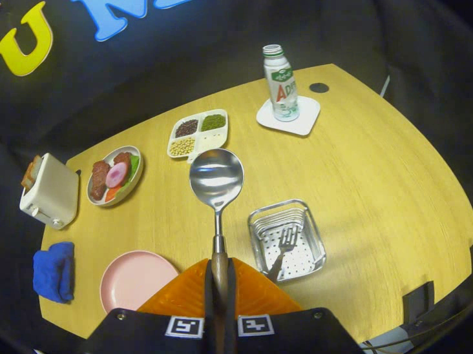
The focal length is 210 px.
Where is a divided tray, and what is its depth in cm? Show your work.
Pixel: (199, 133)
Edge pixels: (166, 150), (228, 119)
Size in pixels = √((228 - 166)² + (150 - 119)²) = 69 px
True size ≈ 17.9 cm
Depth = focal length × true size / size in pixels = 210 × 17.9 / 69 = 54.5 cm
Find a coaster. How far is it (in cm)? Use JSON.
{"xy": [302, 121], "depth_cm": 43.0}
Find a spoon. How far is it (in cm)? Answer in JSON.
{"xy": [216, 196], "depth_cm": 14.9}
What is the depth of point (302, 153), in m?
0.387
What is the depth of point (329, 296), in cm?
22.1
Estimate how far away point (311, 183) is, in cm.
34.2
